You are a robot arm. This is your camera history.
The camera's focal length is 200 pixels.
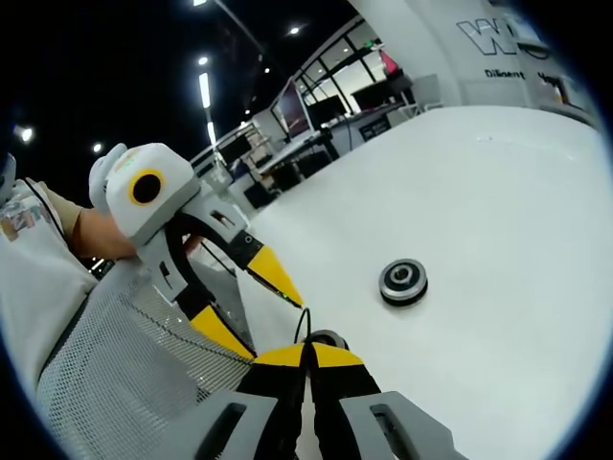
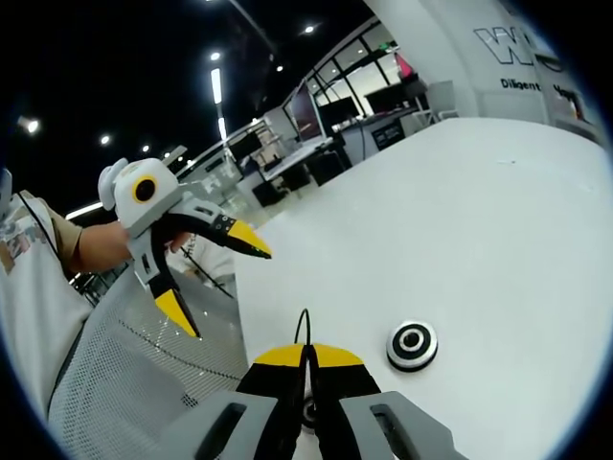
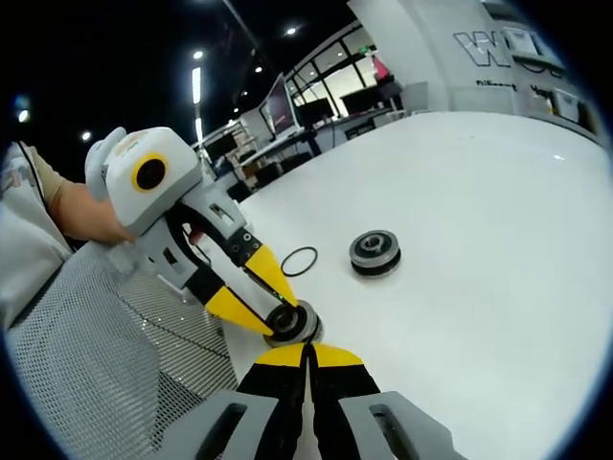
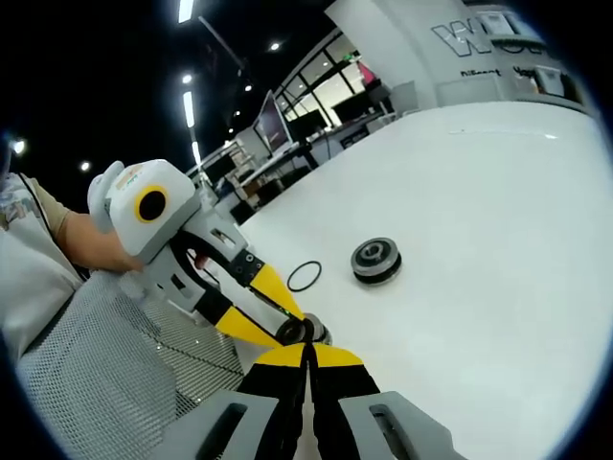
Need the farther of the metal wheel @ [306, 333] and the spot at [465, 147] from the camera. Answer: The farther one is the spot at [465, 147].
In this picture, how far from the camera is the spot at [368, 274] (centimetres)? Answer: 15.4 cm from the camera.
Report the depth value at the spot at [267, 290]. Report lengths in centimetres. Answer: 14.2 cm or so.
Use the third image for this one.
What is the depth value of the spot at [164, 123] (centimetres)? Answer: About 261.6 cm from the camera.
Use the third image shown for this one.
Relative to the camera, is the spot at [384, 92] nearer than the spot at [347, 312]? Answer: nope
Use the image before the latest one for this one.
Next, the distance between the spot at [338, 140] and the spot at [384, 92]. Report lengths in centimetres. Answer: 93.1 cm or so.
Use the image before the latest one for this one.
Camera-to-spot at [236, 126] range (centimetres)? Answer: It's roughly 428.7 cm from the lens.
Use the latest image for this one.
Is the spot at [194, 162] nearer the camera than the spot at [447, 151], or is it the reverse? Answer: The spot at [447, 151] is nearer the lens.
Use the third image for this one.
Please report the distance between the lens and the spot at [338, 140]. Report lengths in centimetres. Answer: Looks like 196.3 cm.
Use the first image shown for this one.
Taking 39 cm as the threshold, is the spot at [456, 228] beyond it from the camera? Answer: nope
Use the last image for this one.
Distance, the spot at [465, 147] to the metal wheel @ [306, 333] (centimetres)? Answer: About 39.4 cm apart.
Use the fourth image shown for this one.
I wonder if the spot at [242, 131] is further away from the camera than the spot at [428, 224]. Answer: yep
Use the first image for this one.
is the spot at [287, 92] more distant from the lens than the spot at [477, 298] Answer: yep
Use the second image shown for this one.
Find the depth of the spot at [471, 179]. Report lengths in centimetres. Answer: It's about 27.0 cm away.
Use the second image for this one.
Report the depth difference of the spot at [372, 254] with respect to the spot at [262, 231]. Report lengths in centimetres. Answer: -28.2 cm.
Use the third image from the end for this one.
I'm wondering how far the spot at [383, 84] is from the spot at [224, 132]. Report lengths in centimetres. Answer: Roughly 373.7 cm.
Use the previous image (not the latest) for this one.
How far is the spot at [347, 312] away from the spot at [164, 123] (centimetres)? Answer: Approximately 441.8 cm.
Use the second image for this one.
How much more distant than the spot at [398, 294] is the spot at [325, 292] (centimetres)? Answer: The spot at [325, 292] sits 5.7 cm further back.
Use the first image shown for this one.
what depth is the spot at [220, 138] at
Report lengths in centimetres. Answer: I'd say 433.0 cm.
